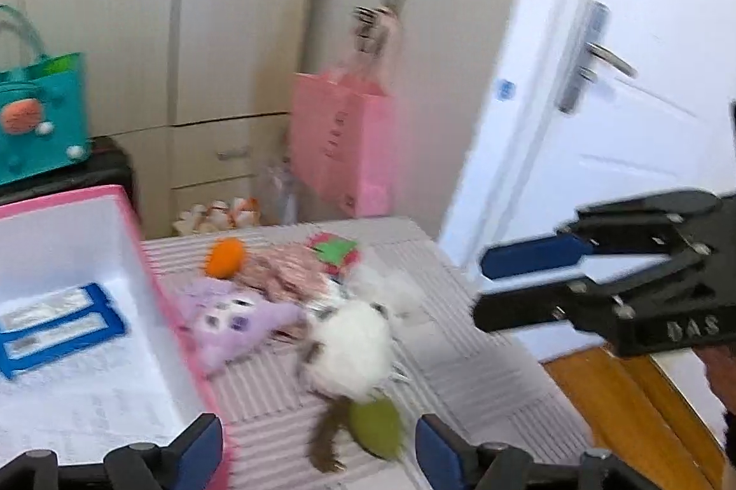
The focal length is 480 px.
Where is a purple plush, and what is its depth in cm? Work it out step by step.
Pixel: (242, 319)
Endpoints: (225, 295), (257, 346)
Size in the image = √((257 − 225)² + (346 − 295)²) = 60 px
Real size ≈ 5.4 cm
Depth = focal length × real size ÷ size in the image = 480 × 5.4 ÷ 60 = 43.2 cm
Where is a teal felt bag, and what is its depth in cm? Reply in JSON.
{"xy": [6, 128], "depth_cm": 68.6}
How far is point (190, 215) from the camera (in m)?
1.303
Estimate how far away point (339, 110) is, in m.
0.924
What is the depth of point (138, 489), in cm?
8.3
